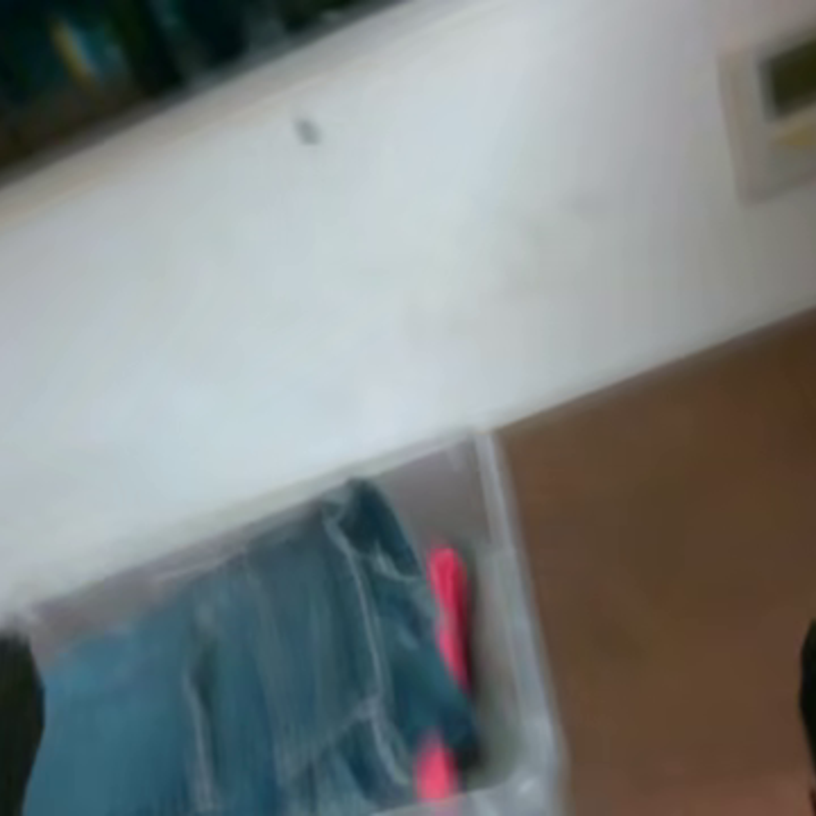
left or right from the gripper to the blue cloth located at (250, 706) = Left
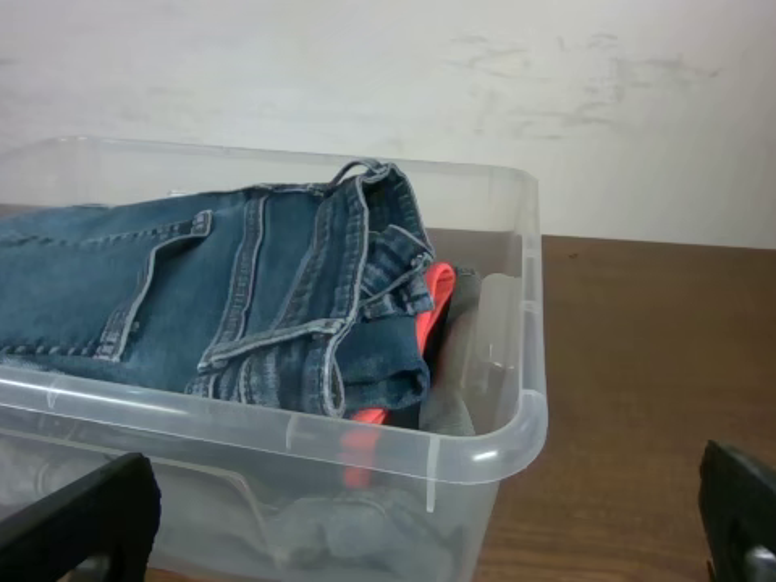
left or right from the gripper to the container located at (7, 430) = Left
